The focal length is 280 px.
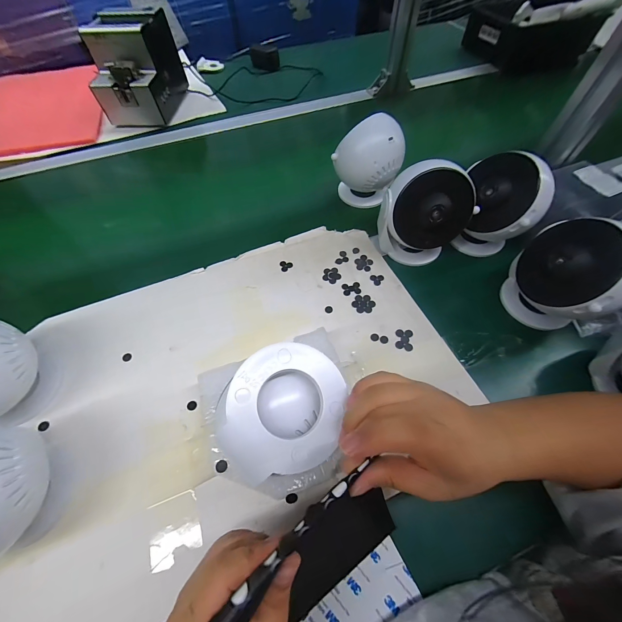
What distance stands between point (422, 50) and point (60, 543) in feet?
6.543

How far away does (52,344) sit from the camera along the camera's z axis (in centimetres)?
34.5

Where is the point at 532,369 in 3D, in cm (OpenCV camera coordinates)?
(26.4, 7.0, 33.6)

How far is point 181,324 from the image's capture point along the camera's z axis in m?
0.362

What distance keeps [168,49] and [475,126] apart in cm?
117.4

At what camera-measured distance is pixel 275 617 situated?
0.155 metres

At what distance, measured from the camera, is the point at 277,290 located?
0.393m

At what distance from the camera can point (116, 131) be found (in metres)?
0.616

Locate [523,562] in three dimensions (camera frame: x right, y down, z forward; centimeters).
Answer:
(17.5, 20.7, 23.2)

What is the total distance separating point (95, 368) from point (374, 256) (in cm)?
39.3

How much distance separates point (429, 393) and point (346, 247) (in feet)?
0.947

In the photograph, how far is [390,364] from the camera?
0.336 meters

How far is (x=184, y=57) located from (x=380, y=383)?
1.061 meters

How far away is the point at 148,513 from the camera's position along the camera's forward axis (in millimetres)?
267

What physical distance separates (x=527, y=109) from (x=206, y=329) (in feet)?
4.212

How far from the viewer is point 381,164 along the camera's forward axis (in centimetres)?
40.7

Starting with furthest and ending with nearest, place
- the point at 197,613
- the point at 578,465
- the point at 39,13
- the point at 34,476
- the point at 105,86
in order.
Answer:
the point at 39,13, the point at 105,86, the point at 34,476, the point at 578,465, the point at 197,613

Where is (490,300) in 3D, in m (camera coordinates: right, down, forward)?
(0.245, -0.015, 0.386)

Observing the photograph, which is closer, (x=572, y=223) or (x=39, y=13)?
(x=572, y=223)

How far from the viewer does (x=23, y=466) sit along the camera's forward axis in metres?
0.222

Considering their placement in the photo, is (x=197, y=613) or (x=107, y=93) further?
(x=107, y=93)

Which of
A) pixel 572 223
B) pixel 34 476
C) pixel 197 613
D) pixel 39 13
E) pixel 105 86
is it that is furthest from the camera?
pixel 39 13

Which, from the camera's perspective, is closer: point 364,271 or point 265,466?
point 265,466
